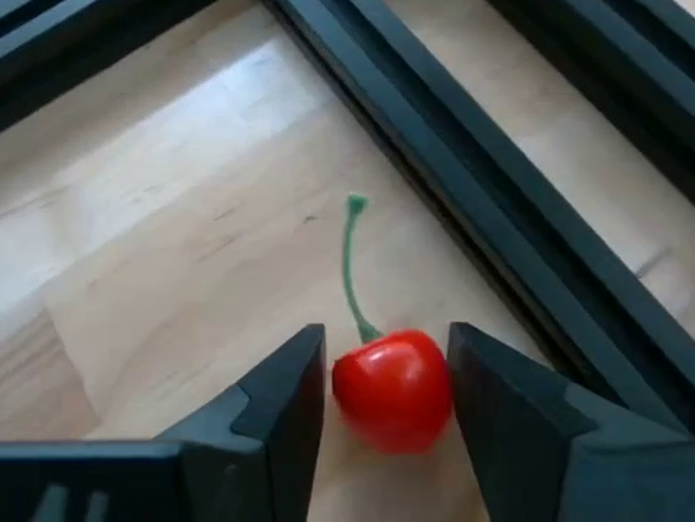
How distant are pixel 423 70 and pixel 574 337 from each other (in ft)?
0.244

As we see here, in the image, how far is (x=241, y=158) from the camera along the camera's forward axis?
0.451ft

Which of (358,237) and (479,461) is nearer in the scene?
(479,461)

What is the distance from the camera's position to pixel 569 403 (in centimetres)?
6.6

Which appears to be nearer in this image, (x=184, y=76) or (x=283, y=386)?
(x=283, y=386)

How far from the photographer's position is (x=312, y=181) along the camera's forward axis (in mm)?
133

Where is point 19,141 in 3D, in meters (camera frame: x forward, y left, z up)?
(0.149, 0.104, 0.038)

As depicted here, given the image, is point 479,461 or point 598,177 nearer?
point 479,461

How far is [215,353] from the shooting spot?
12.2cm

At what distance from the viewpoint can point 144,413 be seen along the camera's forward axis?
12.0cm

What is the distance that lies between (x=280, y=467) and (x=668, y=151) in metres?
0.123

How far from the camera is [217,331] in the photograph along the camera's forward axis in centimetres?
12.4

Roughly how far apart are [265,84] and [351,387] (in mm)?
96

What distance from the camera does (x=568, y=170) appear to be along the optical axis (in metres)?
0.125

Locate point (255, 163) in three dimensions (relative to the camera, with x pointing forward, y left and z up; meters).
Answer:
(0.137, 0.027, 0.028)

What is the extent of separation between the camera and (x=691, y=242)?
116 millimetres

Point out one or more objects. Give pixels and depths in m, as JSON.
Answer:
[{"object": "red cherry", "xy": [394, 384], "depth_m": 0.098}]

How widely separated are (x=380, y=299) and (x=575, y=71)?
0.280 feet
